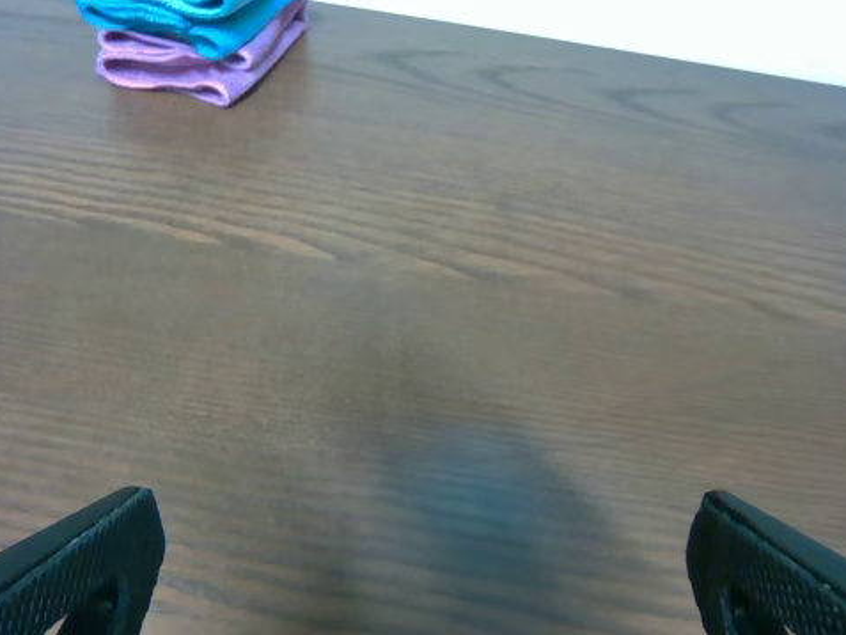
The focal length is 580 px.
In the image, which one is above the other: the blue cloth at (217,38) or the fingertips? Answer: The blue cloth at (217,38).
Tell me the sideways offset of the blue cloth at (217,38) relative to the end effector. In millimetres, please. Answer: Left 133 millimetres.
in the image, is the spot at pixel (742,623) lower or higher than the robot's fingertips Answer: Lower.
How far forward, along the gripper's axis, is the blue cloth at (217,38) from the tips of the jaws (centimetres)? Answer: 35 centimetres.
